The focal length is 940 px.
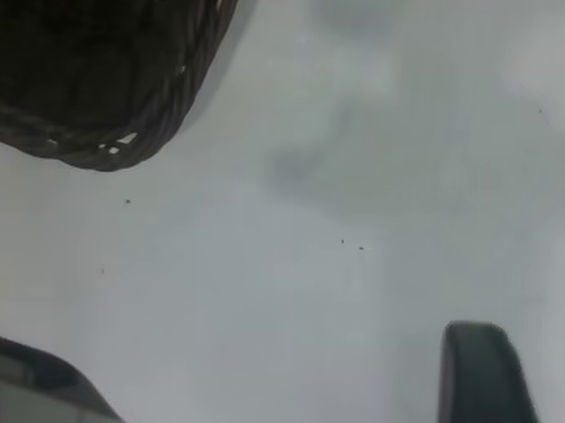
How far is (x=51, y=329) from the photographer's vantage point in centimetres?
47.0

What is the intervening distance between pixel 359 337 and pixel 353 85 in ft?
0.407

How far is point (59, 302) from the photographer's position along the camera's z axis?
0.468 metres

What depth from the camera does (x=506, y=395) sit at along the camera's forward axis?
10.5cm

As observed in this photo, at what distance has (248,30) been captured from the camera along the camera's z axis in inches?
17.43

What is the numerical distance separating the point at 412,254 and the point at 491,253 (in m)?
0.038

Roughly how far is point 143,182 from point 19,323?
0.094 metres

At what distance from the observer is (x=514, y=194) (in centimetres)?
45.6

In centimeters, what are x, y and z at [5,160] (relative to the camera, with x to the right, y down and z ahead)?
(-13.3, -2.5, 45.5)

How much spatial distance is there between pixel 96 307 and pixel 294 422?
114 mm

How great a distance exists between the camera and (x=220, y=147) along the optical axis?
1.486 feet

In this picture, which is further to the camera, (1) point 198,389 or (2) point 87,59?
(1) point 198,389

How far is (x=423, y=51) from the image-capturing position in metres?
0.443

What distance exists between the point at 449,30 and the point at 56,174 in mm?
201

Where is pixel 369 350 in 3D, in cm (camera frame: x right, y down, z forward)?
(4.3, 6.9, 47.1)

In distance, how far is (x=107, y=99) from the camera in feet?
1.199

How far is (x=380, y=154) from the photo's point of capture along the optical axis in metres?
0.453

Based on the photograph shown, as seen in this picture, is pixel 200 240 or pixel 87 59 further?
pixel 200 240

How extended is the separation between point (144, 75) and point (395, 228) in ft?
0.518

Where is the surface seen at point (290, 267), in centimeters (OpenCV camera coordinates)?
(0.4, 2.7, 46.3)
